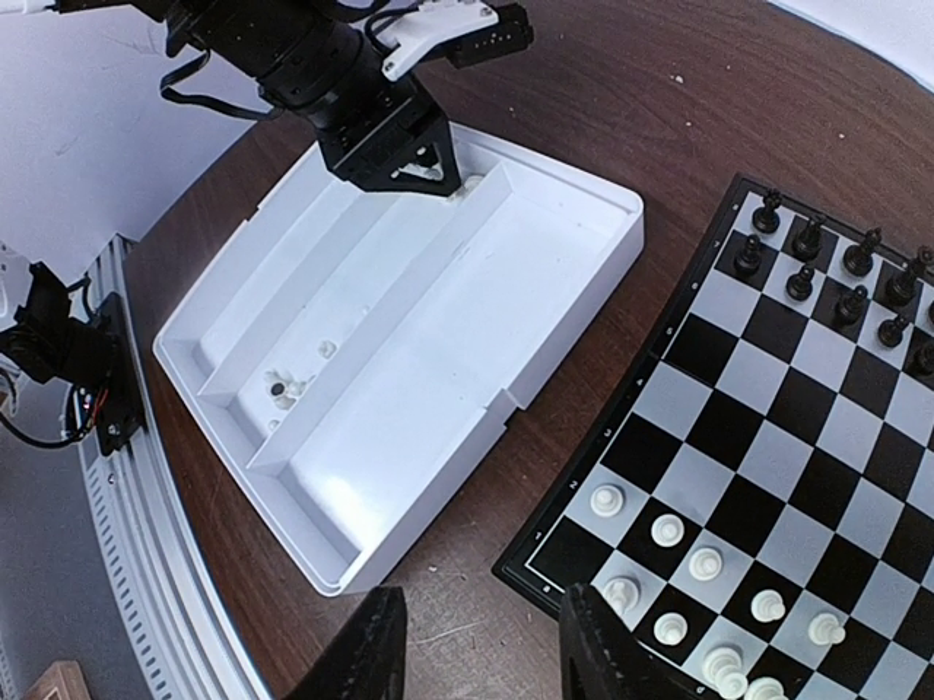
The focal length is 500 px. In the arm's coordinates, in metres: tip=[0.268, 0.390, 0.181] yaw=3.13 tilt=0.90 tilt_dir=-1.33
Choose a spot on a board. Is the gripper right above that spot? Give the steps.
Board: at (763, 422)
Going straight down, the gripper lands at: (580, 580)
Gap right in the image ≈ 0.103 m
Gap up in the image ≈ 0.067 m
Image right, in the arm's axes = (cos(yaw), sin(yaw)) = (cos(3.13), sin(3.13)) = (-1.000, 0.012)
Image up, in the arm's axes = (-sin(yaw), cos(yaw)) = (-0.012, -1.000)
Move = gap right · image right + gap up · image up = 0.103 · (-1.000, 0.012) + 0.067 · (-0.012, -1.000) = (-0.104, -0.066) m
New position = tip + move = (0.268, 0.390) + (-0.104, -0.066) = (0.164, 0.324) m
Distance to move = √((-0.104)² + (-0.066)²) = 0.123 m
Lined up (within 0.02 m)? 0.123 ≥ 0.02, so no
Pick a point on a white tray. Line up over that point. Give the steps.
White tray: at (445, 306)
Going straight down, the gripper lands at: (580, 580)
Gap right in the image ≈ -0.071 m
Gap up in the image ≈ 0.170 m
Image right, in the arm's axes = (cos(yaw), sin(yaw)) = (cos(3.13), sin(3.13)) = (-1.000, 0.012)
Image up, in the arm's axes = (-sin(yaw), cos(yaw)) = (-0.012, -1.000)
Move = gap right · image right + gap up · image up = -0.071 · (-1.000, 0.012) + 0.170 · (-0.012, -1.000) = (0.069, -0.171) m
New position = tip + move = (0.268, 0.390) + (0.069, -0.171) = (0.337, 0.219) m
Distance to move = √(0.069² + (-0.171)²) = 0.184 m
Lined up before moving (within 0.02 m)? 0.184 ≥ 0.02, so no
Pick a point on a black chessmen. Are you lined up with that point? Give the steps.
Black chessmen: at (857, 258)
Going straight down, the gripper lands at: (580, 580)
Gap right in the image ≈ 0.185 m
Gap up in the image ≈ 0.147 m
Image right, in the arm's axes = (cos(yaw), sin(yaw)) = (cos(3.13), sin(3.13)) = (-1.000, 0.012)
Image up, in the arm's axes = (-sin(yaw), cos(yaw)) = (-0.012, -1.000)
Move = gap right · image right + gap up · image up = 0.185 · (-1.000, 0.012) + 0.147 · (-0.012, -1.000) = (-0.187, -0.145) m
New position = tip + move = (0.268, 0.390) + (-0.187, -0.145) = (0.081, 0.245) m
Distance to move = √((-0.187)² + (-0.145)²) = 0.237 m
Lined up (within 0.02 m)? 0.237 ≥ 0.02, so no
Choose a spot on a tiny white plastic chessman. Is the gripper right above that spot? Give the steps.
Tiny white plastic chessman: at (769, 608)
Going straight down, the gripper lands at: (580, 580)
Gap right in the image ≈ 0.094 m
Gap up in the image ≈ -0.026 m
Image right, in the arm's axes = (cos(yaw), sin(yaw)) = (cos(3.13), sin(3.13)) = (-1.000, 0.012)
Image up, in the arm's axes = (-sin(yaw), cos(yaw)) = (-0.012, -1.000)
Move = gap right · image right + gap up · image up = 0.094 · (-1.000, 0.012) + (-0.026) · (-0.012, -1.000) = (-0.094, 0.027) m
New position = tip + move = (0.268, 0.390) + (-0.094, 0.027) = (0.174, 0.417) m
Distance to move = √((-0.094)² + 0.027²) = 0.098 m
Lined up (within 0.02 m)? 0.098 ≥ 0.02, so no
